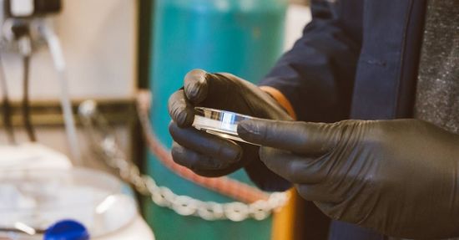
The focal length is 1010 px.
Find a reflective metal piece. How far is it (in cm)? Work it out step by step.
Location: (219, 122)
Endpoints: (194, 116), (251, 143)
Span in the image = sqrt((251 - 194)^2 + (143 - 116)^2) = 63 px
Physical span: about 4.8 cm
Depth = focal length * physical span / span in the image = 1010 * 4.8 / 63 = 77.0 cm
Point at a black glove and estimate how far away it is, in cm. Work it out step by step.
Location: (215, 146)
Endpoints: (185, 76), (265, 189)
Span in the image = sqrt((265 - 185)^2 + (189 - 76)^2) = 138 px
Physical span: about 11.7 cm
Depth = focal length * physical span / span in the image = 1010 * 11.7 / 138 = 85.6 cm
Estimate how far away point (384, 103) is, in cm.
91.0
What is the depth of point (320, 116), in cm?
101.0
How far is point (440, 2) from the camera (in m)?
0.852
